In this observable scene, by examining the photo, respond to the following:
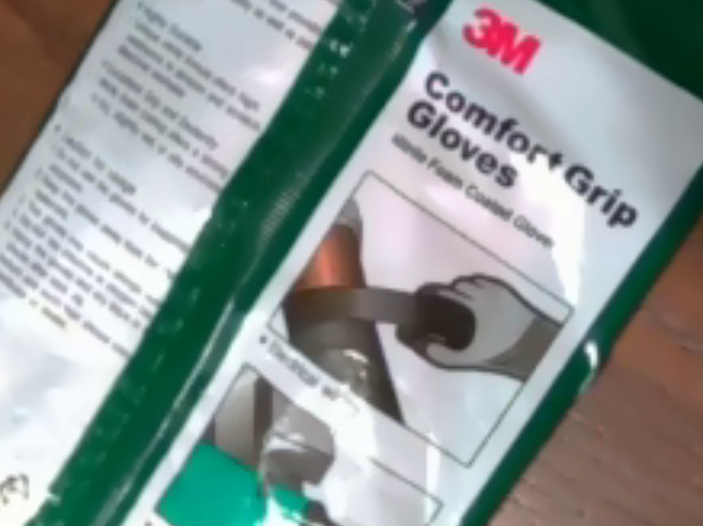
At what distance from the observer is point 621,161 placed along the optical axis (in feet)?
0.655

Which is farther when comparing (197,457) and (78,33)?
(78,33)

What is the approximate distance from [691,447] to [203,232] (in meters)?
0.111

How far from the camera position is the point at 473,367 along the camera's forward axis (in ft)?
0.684

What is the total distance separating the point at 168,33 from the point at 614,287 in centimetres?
11.2

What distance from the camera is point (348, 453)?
0.705ft

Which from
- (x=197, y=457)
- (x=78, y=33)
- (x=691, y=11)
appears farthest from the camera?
(x=78, y=33)

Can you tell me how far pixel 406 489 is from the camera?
212 mm

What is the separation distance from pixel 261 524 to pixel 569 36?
118mm

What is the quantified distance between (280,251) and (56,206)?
0.057 metres

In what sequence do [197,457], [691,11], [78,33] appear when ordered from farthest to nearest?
[78,33]
[197,457]
[691,11]

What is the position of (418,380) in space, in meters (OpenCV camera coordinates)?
(0.014, 0.024, 0.211)

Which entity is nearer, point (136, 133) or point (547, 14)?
point (547, 14)

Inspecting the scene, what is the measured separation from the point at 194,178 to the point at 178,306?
0.028 m

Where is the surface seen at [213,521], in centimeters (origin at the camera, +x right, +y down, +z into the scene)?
(-2.8, 5.4, 22.4)

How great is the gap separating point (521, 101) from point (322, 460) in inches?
3.29

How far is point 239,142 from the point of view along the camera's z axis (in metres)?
0.228

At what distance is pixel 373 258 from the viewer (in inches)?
8.46

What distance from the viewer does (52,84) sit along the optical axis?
259mm

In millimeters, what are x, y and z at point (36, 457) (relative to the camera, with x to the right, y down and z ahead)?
(-68, 43, 243)

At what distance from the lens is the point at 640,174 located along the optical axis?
0.199m

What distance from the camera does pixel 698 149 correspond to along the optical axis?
0.196 meters

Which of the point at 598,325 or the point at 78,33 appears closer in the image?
the point at 598,325
